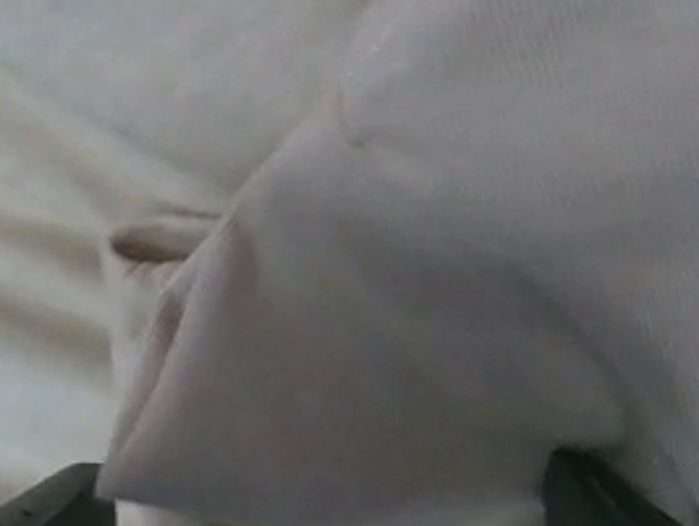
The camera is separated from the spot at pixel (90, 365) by 0.187 m.
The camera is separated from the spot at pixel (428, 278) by 0.135 m.
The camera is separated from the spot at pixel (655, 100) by 0.124 m.
